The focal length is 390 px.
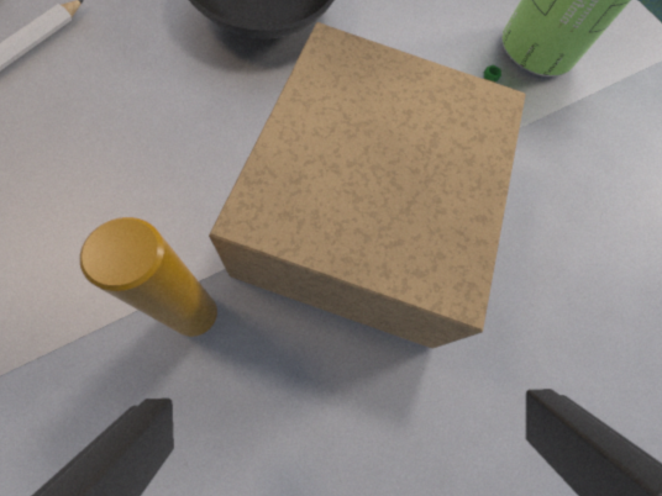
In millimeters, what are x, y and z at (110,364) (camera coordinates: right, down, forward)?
(-94, 50, 168)

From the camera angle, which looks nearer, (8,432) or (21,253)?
(8,432)

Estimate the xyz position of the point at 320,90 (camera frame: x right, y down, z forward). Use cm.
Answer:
(-0.4, -6.7, 16.4)

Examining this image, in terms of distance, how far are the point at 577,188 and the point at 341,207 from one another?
164mm

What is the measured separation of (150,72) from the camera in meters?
0.224

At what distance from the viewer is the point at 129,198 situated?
19.5 centimetres

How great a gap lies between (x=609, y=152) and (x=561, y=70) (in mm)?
61

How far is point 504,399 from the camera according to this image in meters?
0.178

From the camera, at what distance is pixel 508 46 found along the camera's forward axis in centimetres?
25.0

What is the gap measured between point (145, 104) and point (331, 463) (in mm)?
206

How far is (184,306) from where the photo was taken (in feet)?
0.436

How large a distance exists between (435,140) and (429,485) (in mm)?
146

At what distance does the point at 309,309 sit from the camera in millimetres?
184

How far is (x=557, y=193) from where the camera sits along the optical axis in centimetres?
22.2

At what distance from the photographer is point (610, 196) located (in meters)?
0.225
